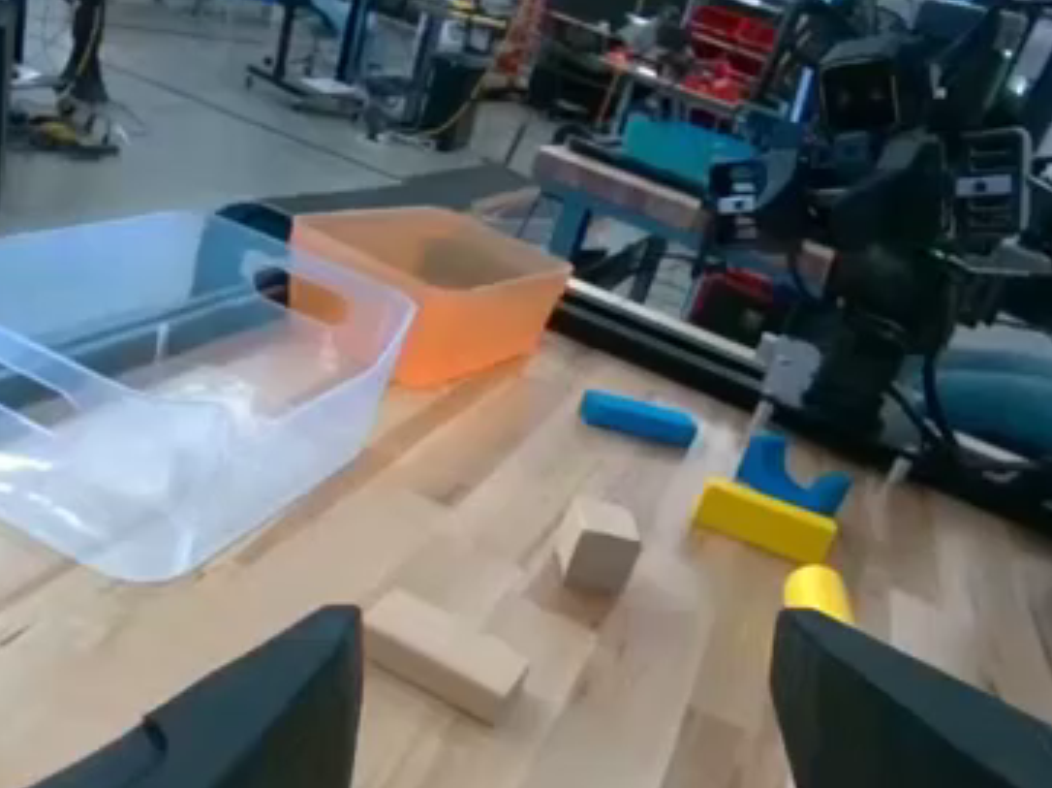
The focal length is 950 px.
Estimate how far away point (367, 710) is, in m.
0.321
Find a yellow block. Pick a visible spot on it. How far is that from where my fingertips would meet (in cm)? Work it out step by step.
Where the fingertips would meet: pixel (587, 656), depth ≈ 11.0 cm
Yellow block: pixel (736, 510), depth ≈ 52.3 cm
Forward = object depth - fingertip depth = 52.3 - 11.0 = 41.3 cm
Right of the fingertips ≈ 12.1 cm
Down from the fingertips ≈ -0.8 cm
Straight-line distance = √(forward² + right² + down²) = √(41.3² + 12.1² + (-0.8)²) = 43.0 cm
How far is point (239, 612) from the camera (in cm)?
34.7
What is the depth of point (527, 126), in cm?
417.9
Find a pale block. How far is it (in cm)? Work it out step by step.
Location: (425, 646)
Edge pixels: (425, 687), (459, 623)
Size in the image = √((459 - 425)² + (687 - 623)²) = 72 px
Real size ≈ 2.7 cm
Depth = focal length · real size / size in the image = 950 · 2.7 / 72 = 35.6 cm
